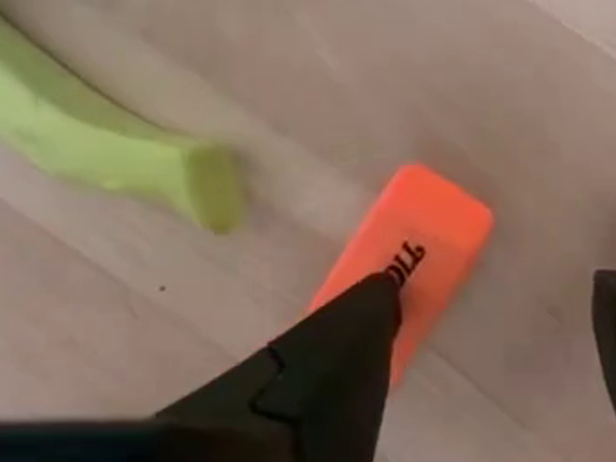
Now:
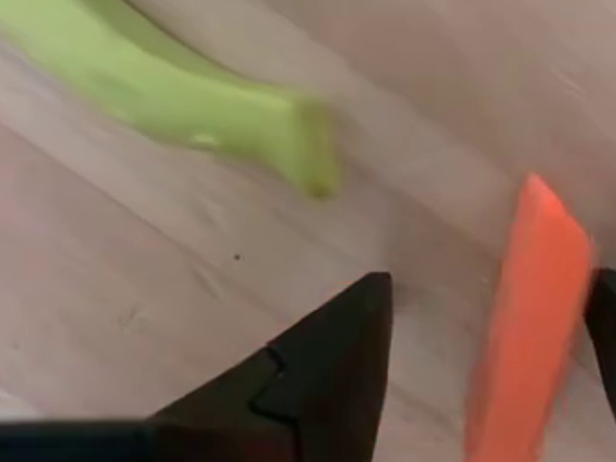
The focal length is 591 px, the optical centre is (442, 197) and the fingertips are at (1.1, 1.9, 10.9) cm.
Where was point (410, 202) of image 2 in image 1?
[316, 235]
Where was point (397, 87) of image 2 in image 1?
[300, 137]
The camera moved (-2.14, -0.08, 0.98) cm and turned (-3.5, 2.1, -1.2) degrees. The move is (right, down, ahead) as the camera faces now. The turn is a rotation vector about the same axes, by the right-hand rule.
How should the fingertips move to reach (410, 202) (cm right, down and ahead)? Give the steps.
In image 1: (316, 235)
Lens distortion: small
Without the rotation = (316, 235) rotated by (3.5, -2.1, 1.2) degrees = (293, 196)
Disparity in x = 293 - 410 = -117 px
Pixels from centre = 293 - 442 = -149 px
Depth = (focal length * move right - pixels from centre * move ahead) / disparity = (591 * (-2.14) - (-149) * 0.98) / (-117) = (-1264.74 - (-146.02)) / (-117) = -1118.72 / (-117) = 9.6 cm
Right of the camera = (x - centre x) * depth / focal length = (410 - 442) * 9.6 / 591 = -0.5 cm
Down from the camera = (y - centre y) * depth / focal length = (202 - 197) * 9.6 / 591 = 0.1 cm
Offset = (right, down, depth) - fingertips = (-0.5, 0.1, 9.6) - (1.1, 1.9, 10.9) = (-1.6, -1.8, -1.3) cm
Between the fingers? no
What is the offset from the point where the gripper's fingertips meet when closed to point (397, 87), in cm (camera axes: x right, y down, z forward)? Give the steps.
In image 1: (300, 137)
Lens distortion: small
Without the rotation = (300, 137) rotated by (3.5, -2.1, 1.2) degrees = (277, 96)
Disparity in x = 277 - 397 = -120 px
Pixels from centre = 277 - 442 = -165 px
Depth = (focal length * move right - pixels from centre * move ahead) / disparity = (591 * (-2.14) - (-165) * 0.98) / (-120) = (-1264.74 - (-161.7)) / (-120) = -1103.04 / (-120) = 9.2 cm
Right of the camera = (x - centre x) * depth / focal length = (397 - 442) * 9.2 / 591 = -0.7 cm
Down from the camera = (y - centre y) * depth / focal length = (87 - 197) * 9.2 / 591 = -1.7 cm
Offset = (right, down, depth) - fingertips = (-0.7, -1.7, 9.2) - (1.1, 1.9, 10.9) = (-1.8, -3.6, -1.7) cm
Between the fingers? no
